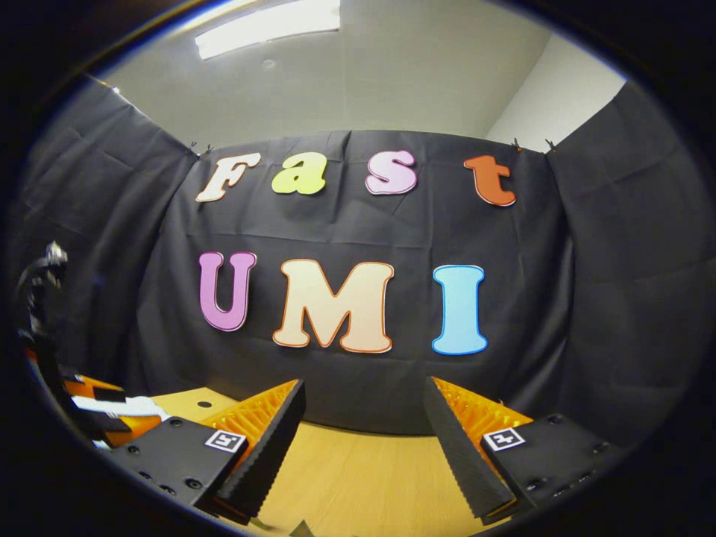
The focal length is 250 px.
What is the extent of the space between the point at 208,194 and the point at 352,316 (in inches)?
35.67

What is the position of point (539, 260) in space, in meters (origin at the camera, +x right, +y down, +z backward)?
(0.634, -0.036, -0.661)

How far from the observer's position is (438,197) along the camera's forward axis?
0.785m

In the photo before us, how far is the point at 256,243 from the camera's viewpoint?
793 millimetres

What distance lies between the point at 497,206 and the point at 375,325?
64.5 cm

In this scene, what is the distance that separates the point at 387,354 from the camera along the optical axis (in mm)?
657

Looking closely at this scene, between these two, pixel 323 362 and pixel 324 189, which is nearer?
pixel 323 362

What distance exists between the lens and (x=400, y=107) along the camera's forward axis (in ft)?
5.613

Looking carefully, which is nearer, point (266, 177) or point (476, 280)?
point (476, 280)

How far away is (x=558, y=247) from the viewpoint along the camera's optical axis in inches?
26.14

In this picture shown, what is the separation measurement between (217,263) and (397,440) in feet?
3.089

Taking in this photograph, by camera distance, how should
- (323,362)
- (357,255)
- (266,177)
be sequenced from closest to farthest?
(323,362) < (357,255) < (266,177)

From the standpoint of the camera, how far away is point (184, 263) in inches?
32.02

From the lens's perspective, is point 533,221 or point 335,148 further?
point 335,148

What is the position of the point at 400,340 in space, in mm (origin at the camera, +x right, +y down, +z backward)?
(125, 240, -665)

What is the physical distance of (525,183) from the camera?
749 mm

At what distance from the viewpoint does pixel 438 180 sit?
80.6cm

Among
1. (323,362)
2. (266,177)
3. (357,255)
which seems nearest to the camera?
(323,362)

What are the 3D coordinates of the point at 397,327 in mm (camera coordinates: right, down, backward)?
(117, 198, -676)

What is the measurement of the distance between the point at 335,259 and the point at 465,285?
42.2 centimetres

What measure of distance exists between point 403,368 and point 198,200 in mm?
1164

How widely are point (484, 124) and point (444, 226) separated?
1948 millimetres

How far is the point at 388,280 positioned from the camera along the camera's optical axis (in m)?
0.722
